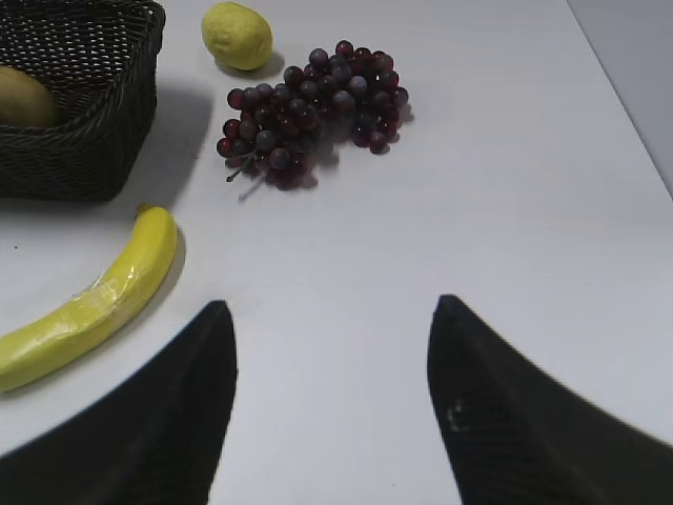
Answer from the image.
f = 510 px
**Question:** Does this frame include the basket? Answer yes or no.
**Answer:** Yes

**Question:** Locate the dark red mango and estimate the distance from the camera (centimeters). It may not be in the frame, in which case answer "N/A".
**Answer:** N/A

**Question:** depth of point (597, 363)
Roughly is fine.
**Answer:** 33cm

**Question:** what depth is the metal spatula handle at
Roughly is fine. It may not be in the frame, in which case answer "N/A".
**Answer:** N/A

